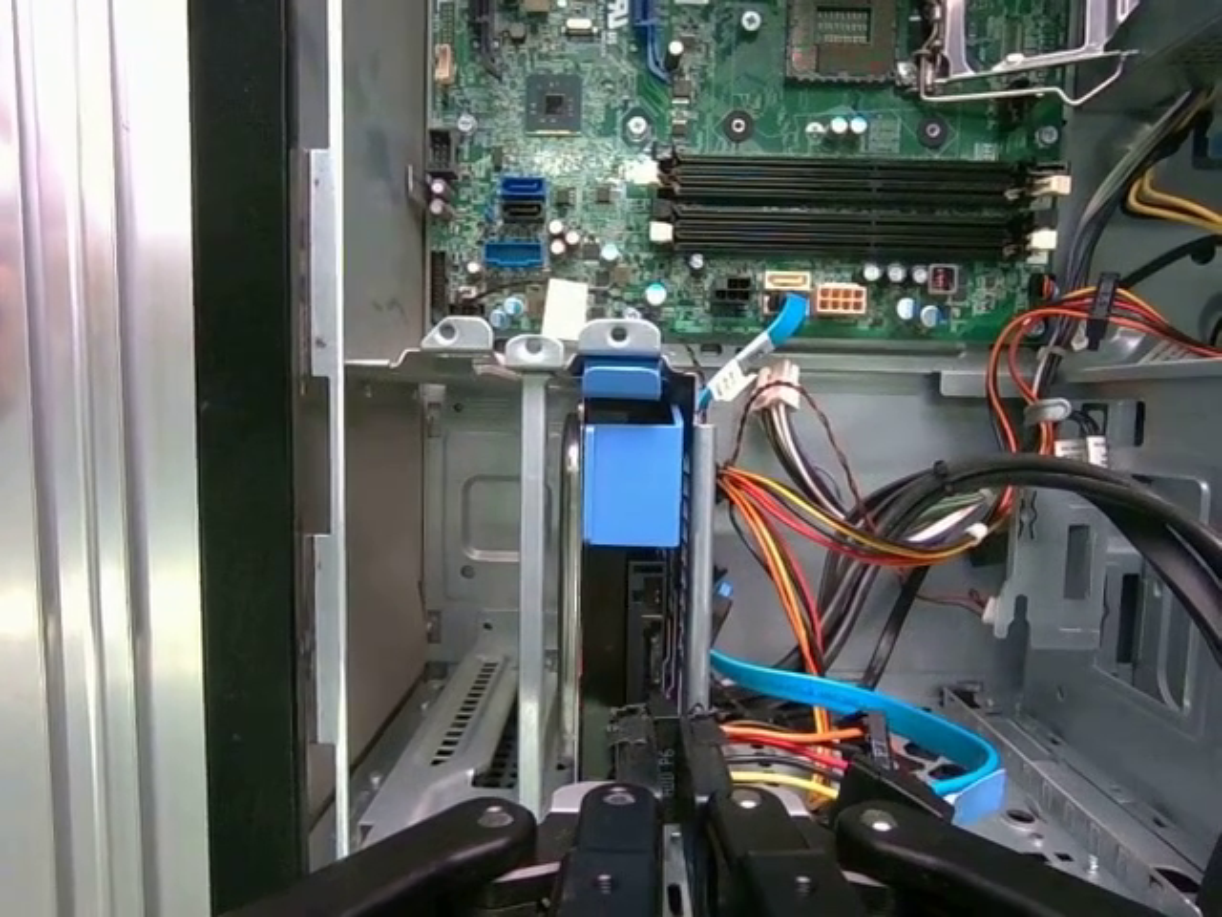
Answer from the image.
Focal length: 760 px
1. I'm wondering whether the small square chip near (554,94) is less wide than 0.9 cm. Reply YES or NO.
NO
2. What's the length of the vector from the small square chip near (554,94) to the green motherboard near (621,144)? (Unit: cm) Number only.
3.2
